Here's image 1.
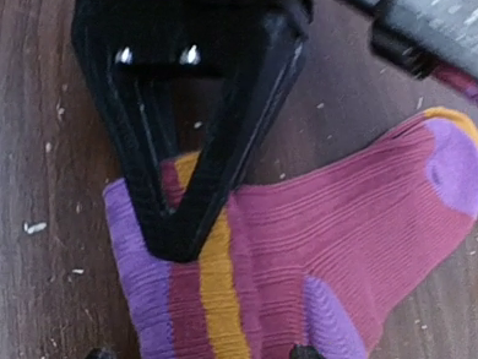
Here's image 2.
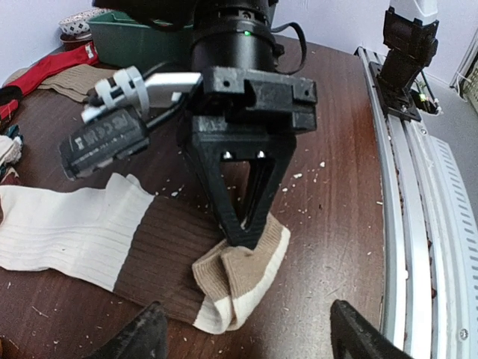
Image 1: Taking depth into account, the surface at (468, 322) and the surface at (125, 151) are 0.223 m apart.
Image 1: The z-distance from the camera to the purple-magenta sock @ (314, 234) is 0.176 m.
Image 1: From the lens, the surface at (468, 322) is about 0.220 m away.
